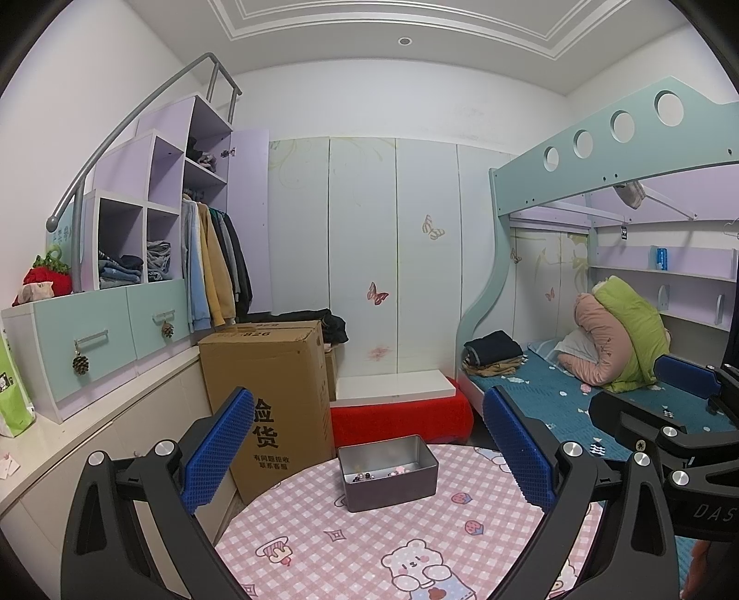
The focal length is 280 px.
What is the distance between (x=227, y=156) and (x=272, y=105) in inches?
19.01

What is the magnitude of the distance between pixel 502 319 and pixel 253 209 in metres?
1.71

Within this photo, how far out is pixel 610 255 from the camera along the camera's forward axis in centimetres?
152.6

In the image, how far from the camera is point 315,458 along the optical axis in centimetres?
102.5

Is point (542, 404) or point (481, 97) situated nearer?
point (542, 404)

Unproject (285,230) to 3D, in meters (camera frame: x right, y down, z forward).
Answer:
(-0.510, -0.467, 1.596)

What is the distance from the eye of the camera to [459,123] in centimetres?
157.6

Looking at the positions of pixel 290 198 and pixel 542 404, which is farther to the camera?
pixel 290 198

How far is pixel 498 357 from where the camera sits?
1506mm

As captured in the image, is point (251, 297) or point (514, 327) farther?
point (514, 327)

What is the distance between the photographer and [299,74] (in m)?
1.44

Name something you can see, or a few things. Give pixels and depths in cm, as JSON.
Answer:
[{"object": "round table", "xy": [370, 554], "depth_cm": 27.5}]

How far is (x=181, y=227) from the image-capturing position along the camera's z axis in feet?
3.27

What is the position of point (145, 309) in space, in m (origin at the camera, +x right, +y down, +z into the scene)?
(-0.772, 0.002, 0.754)

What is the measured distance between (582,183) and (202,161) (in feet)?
5.93

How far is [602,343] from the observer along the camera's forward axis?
1149 millimetres

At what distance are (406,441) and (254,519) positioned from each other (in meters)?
0.29

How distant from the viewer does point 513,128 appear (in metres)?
1.60
